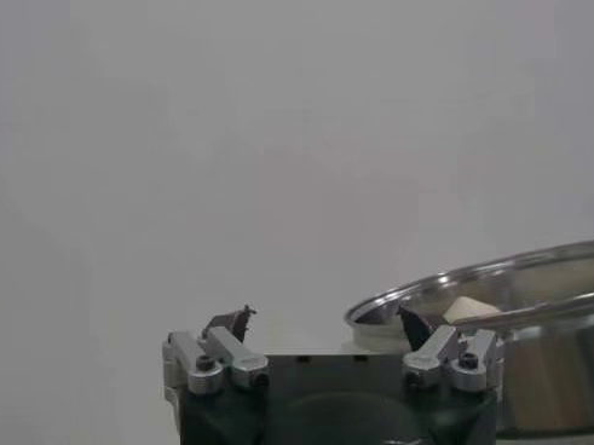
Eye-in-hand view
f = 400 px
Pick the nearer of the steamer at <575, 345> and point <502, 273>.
the steamer at <575, 345>
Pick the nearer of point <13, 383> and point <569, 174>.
point <13, 383>
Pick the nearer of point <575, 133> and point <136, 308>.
point <136, 308>
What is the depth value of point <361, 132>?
0.649 m
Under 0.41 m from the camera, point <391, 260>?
no
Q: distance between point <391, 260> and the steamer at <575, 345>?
0.433 m
